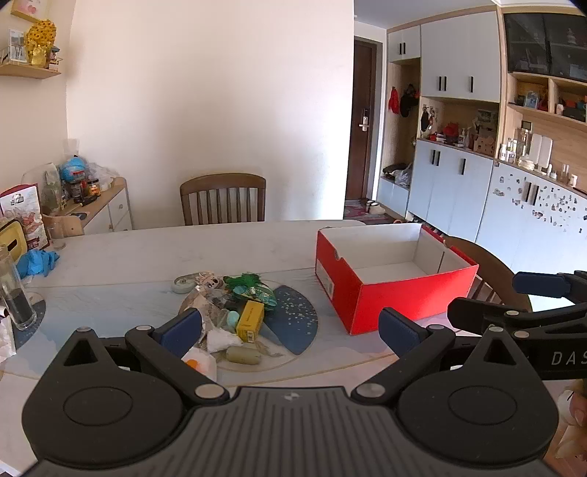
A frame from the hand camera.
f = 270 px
is point (499, 195) more distant from the lens than point (135, 313)
Return a boolean.

true

is the white table near (146, 253) more distant from the lens than the yellow box near (251, 321)
Return a boolean.

true

is point (351, 39) more distant from the lens than the empty red box near (389, 293)
Return a boolean.

true

is point (476, 53) more distant from the lens than the pale big-eyed toy near (209, 280)
Return a boolean.

true

is the olive capsule near (243, 355) more distant from the lens than the cluttered sideboard near (99, 205)
Return a boolean.

false

is point (398, 151) more distant from the lens than point (97, 149)
Return a boolean.

true

Estimate the true distance between the yellow box near (251, 321) and the white table near (146, 253).

around 41 cm

At what distance from the camera does point (116, 312) appear?

around 46 cm

